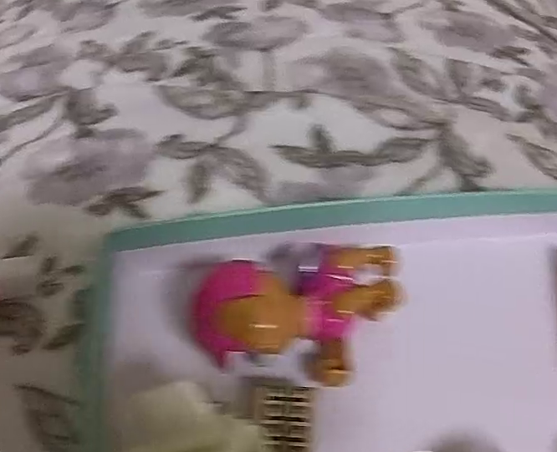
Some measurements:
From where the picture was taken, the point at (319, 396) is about 18.8 centimeters away.
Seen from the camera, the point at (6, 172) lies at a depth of 26.4 centimeters.
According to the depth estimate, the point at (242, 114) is 28.3 centimeters from the camera.
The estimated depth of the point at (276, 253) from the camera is 22.3 centimeters.
